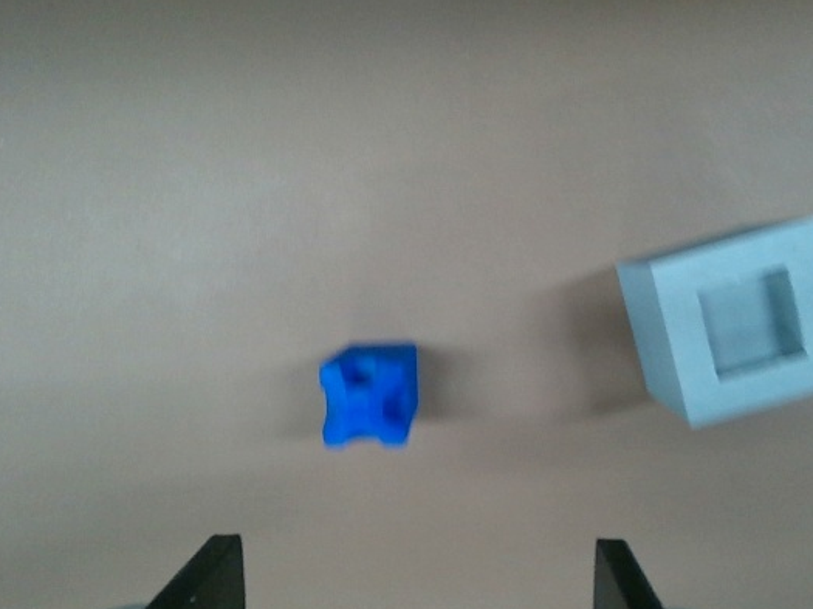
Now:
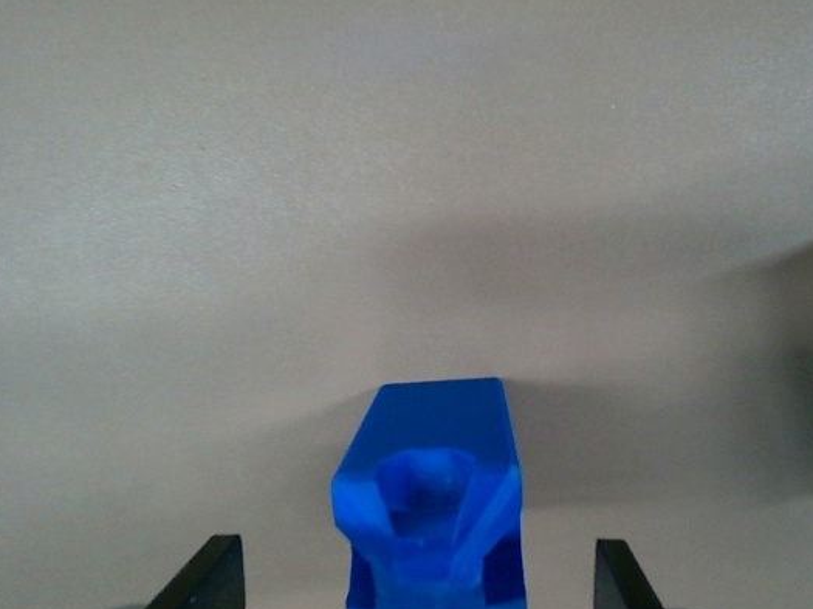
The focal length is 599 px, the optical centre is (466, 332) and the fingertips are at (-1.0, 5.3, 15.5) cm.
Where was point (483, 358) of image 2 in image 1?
[405, 328]
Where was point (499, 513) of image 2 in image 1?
[390, 383]
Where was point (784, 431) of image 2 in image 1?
[572, 380]
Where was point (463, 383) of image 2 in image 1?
[394, 345]
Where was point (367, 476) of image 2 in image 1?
[335, 365]
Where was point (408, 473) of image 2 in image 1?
[354, 368]
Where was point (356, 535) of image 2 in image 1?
[329, 390]
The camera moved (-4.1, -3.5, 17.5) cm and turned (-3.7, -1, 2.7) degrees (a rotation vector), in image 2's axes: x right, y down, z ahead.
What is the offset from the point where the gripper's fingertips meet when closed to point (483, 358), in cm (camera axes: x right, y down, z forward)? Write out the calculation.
Same point in image 1: (405, 328)
Lens distortion: small
With the camera's turn undone = (405, 328) rotated by (3.7, 1, -2.7) degrees = (414, 292)
Disparity in x = 414 − 483 = -69 px
Pixels from centre = 414 − 466 = -52 px
Depth = (focal length × move right − pixels from centre × move ahead) ÷ disparity = (599 × (-4.1) − (-52) × 17.5) ÷ (-69) = (-2455.9 − (-910)) ÷ (-69) = -1545.9 ÷ (-69) = 22.4 cm
Right of the camera = (x − centre x) × depth ÷ focal length = (483 − 466) × 22.4 ÷ 599 = 0.6 cm
Down from the camera = (y − centre y) × depth ÷ focal length = (358 − 332) × 22.4 ÷ 599 = 1.0 cm
Offset = (right, down, depth) − fingertips = (0.6, 1.0, 22.4) − (-1.0, 5.3, 15.5) = (1.6, -4.3, 6.9) cm
Between the fingers? no
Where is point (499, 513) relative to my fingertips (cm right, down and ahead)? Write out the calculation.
Same point in image 1: (390, 383)
Lens distortion: small
With the camera's turn undone = (390, 383) rotated by (3.7, 1, -2.7) degrees = (402, 347)
Disparity in y = 347 − 513 = -166 px
Pixels from centre = 347 − 332 = 15 px
Depth = (focal length × move down − pixels from centre × move ahead) ÷ disparity = (599 × (-3.5) − 15 × 17.5) ÷ (-166) = (-2096.5 − 262.5) ÷ (-166) = -2359 ÷ (-166) = 14.2 cm
Right of the camera = (x − centre x) × depth ÷ focal length = (499 − 466) × 14.2 ÷ 599 = 0.8 cm
Down from the camera = (y − centre y) × depth ÷ focal length = (513 − 332) × 14.2 ÷ 599 = 4.3 cm
Offset = (right, down, depth) − fingertips = (0.8, 4.3, 14.2) − (-1.0, 5.3, 15.5) = (1.8, -1.0, -1.3) cm
Between the fingers? maybe
